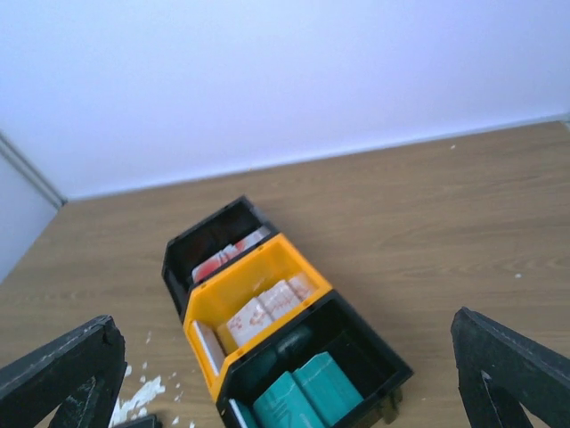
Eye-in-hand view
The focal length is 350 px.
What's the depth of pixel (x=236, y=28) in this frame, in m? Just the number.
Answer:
0.572
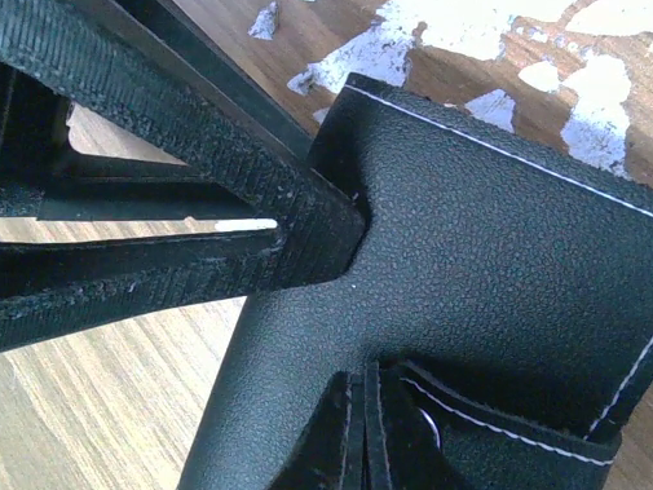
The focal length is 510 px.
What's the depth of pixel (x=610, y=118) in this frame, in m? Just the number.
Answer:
0.095
